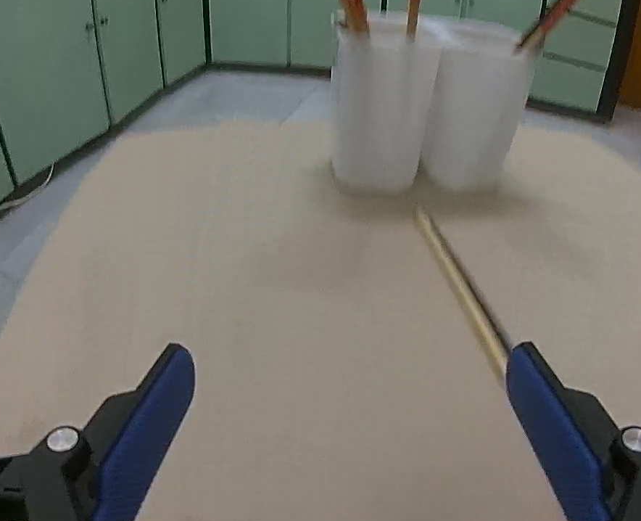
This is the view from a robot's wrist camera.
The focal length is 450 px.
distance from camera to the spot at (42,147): 1261 mm
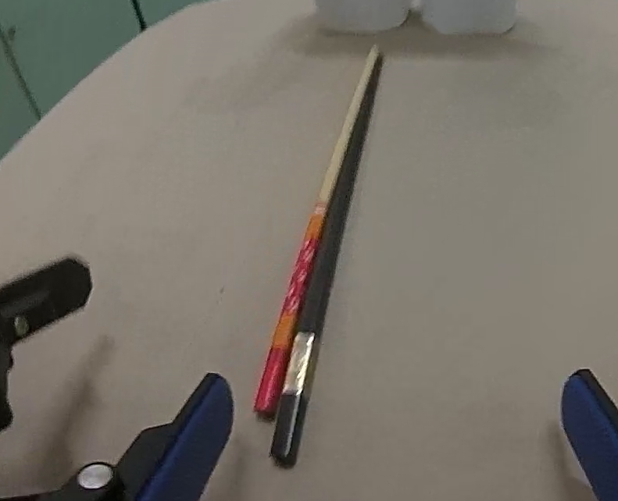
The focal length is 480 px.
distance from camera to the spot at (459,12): 276 mm
